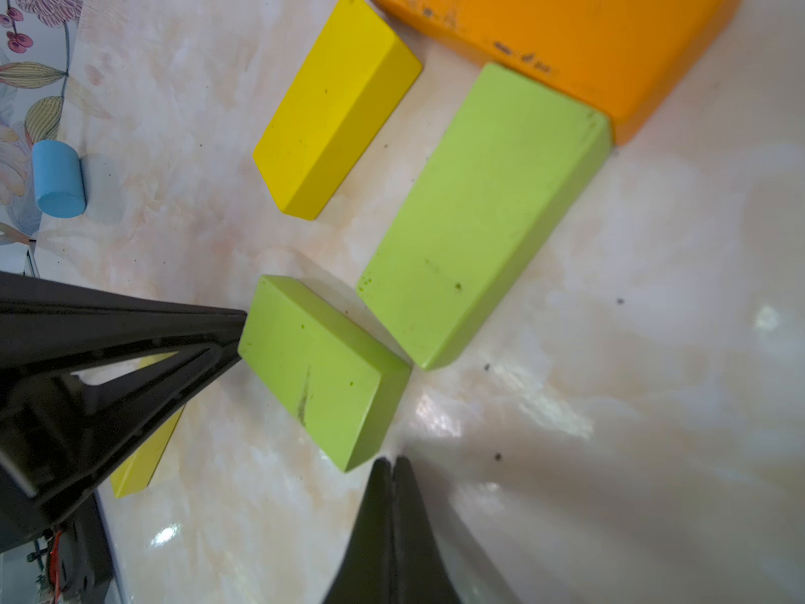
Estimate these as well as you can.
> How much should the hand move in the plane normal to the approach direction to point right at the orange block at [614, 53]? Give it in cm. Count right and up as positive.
(+3.9, +9.7)
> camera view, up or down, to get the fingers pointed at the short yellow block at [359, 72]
up
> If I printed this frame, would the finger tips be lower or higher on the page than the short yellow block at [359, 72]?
lower
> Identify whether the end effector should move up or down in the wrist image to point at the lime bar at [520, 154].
up
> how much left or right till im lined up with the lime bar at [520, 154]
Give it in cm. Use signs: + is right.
+2.5
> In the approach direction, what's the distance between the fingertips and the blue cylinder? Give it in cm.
22.1
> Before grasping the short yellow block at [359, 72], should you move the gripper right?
no
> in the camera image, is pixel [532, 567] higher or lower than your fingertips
lower
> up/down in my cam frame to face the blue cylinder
up
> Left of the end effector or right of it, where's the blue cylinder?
left
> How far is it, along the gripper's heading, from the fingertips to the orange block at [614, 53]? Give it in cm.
1.1
